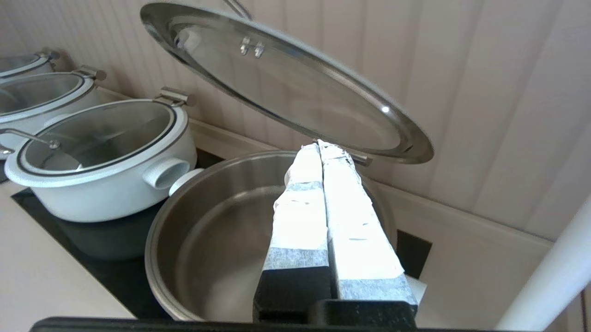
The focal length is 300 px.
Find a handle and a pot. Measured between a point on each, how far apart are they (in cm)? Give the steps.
Handle: pixel (185, 178), depth ≈ 50.2 cm
Pot: pixel (97, 178), depth ≈ 49.5 cm
Difference in the image plane ≈ 14.7 cm
Depth difference = 50.2 − 49.5 = 0.7 cm
Distance = √(difference in the image plane² + depth difference²) = √(14.7² + 0.7²) = 14.7 cm
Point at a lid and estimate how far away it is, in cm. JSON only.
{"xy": [107, 133], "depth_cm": 72.1}
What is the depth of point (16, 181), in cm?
50.5
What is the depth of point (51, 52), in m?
1.096
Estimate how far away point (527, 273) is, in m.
0.419
